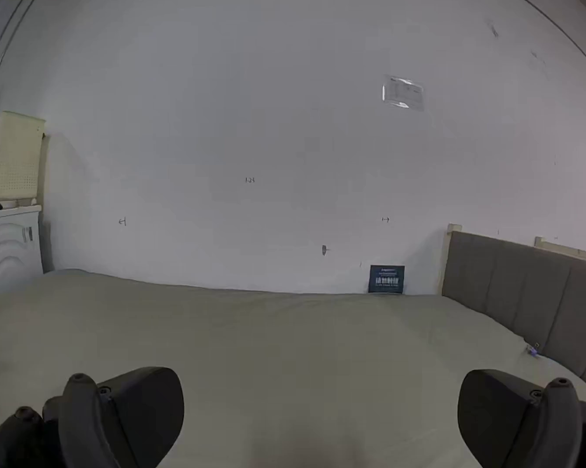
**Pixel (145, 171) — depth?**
1015mm from the camera.

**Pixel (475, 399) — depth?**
59mm from the camera.

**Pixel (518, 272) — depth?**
551mm from the camera.

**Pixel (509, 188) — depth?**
1061mm from the camera.

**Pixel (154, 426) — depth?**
55mm from the camera.

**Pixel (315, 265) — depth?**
1080mm from the camera.

